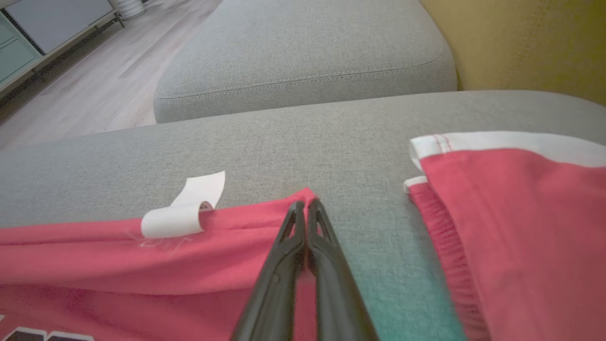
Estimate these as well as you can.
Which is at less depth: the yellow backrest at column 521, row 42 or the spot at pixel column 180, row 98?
It's the yellow backrest at column 521, row 42.
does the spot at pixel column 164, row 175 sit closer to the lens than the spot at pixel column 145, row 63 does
yep
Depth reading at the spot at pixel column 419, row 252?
I'd estimate 13.1 centimeters.
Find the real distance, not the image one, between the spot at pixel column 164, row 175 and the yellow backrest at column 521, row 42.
That's roughly 43.0 centimeters.
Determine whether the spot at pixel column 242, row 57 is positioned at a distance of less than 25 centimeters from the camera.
nope
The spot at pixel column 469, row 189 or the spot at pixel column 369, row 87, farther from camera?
That's the spot at pixel column 369, row 87.
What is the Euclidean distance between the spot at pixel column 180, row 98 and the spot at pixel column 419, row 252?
Estimated: 43.1 centimeters.
